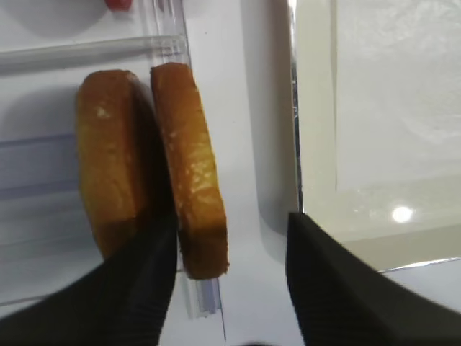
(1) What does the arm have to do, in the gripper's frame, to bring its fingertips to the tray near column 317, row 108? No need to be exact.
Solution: 5 cm right, 2 cm up, 11 cm forward
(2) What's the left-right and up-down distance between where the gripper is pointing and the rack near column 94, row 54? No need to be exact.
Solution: 8 cm left, 5 cm up
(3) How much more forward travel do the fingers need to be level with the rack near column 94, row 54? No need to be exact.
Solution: 10 cm
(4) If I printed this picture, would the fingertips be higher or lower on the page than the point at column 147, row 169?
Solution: lower
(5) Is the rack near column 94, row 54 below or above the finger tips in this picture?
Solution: above
